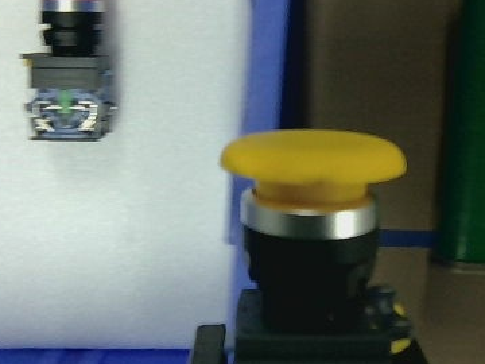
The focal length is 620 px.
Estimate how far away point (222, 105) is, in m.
0.32
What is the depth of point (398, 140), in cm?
35.6
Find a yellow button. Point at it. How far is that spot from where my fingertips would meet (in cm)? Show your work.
Where the fingertips would meet: pixel (312, 361), depth: about 16.0 cm
Yellow button: pixel (315, 169), depth: about 12.8 cm
Ahead = object depth - fingertip depth = 12.8 - 16.0 = -3.2 cm
Right of the fingertips: about -0.2 cm
Down from the fingertips: about -5.1 cm
Total distance = sqrt(ahead^2 + right^2 + down^2) = sqrt((-3.2)^2 + (-0.2)^2 + (-5.1)^2) = 6.0 cm
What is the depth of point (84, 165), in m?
0.33
